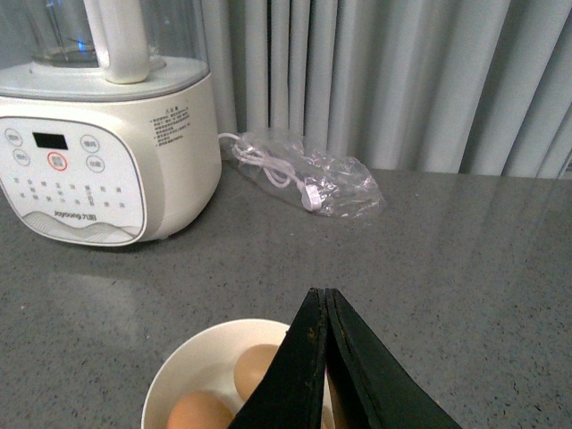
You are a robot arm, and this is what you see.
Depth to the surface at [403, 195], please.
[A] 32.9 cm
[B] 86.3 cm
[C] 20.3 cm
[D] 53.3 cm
[D] 53.3 cm

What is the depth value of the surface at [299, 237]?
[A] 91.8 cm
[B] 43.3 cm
[B] 43.3 cm

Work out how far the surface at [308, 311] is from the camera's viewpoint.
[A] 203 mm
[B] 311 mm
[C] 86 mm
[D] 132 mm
[C] 86 mm

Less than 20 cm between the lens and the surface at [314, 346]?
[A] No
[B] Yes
[B] Yes

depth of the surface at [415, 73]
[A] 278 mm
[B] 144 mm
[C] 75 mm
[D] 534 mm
[D] 534 mm

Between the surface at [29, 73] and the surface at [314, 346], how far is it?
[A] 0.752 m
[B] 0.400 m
[B] 0.400 m

